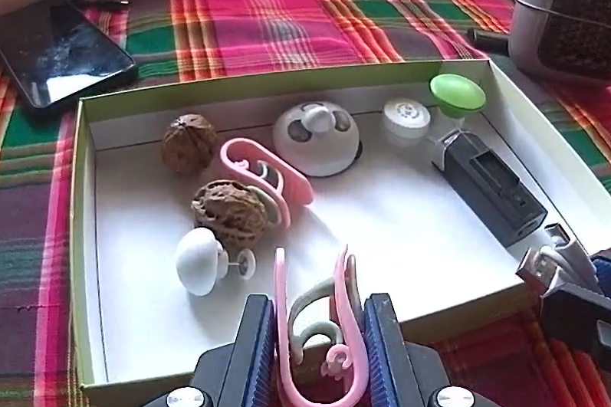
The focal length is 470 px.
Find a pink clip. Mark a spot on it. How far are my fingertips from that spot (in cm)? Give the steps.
Where the fingertips would meet: at (316, 311), depth ≈ 13.1 cm
Pink clip: at (251, 163), depth ≈ 22.2 cm
Forward = object depth - fingertip depth = 22.2 - 13.1 = 9.1 cm
Right of the fingertips ≈ -3.1 cm
Down from the fingertips ≈ -4.7 cm
Distance = √(forward² + right² + down²) = √(9.1² + (-3.1)² + (-4.7)²) = 10.7 cm
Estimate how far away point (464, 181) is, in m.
0.231
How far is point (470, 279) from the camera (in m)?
0.203
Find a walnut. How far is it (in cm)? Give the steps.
Pixel: (187, 146)
Edges: (167, 166), (210, 123)
Span in the image = √((210 - 167)² + (166 - 123)²) = 61 px
Actual span ≈ 2.8 cm
Distance from the camera = focal length · actual span / span in the image = 470 · 2.8 / 61 = 21.6 cm
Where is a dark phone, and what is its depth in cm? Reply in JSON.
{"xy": [55, 56], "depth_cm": 27.5}
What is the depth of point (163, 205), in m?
0.211
